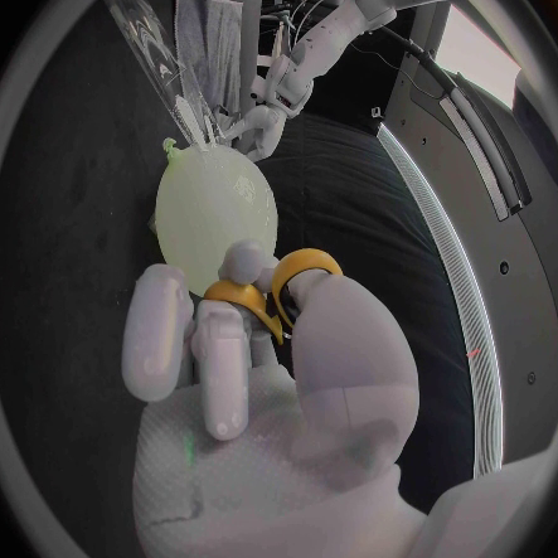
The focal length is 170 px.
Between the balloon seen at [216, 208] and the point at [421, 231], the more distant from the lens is the point at [421, 231].
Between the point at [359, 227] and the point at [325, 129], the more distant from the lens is the point at [325, 129].
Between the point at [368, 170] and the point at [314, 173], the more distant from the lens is the point at [368, 170].
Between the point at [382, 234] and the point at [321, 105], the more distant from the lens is the point at [321, 105].
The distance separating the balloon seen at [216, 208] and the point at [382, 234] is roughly 4.2 ft.
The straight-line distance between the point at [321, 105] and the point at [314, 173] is 5.1 ft.
